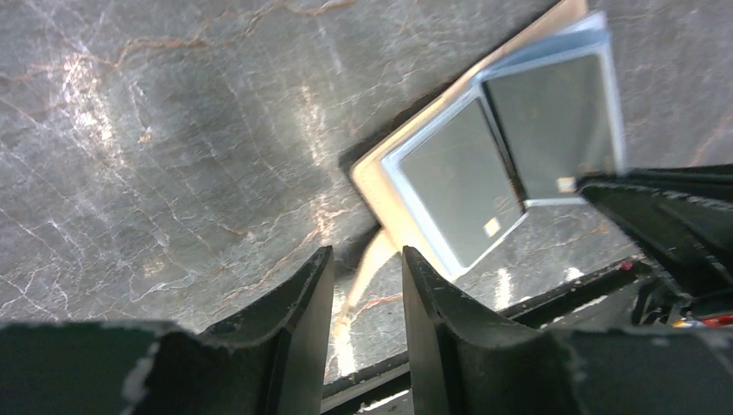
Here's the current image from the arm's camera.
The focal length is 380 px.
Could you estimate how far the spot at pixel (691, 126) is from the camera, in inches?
11.7
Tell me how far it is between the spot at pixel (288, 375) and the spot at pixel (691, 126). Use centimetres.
36.9
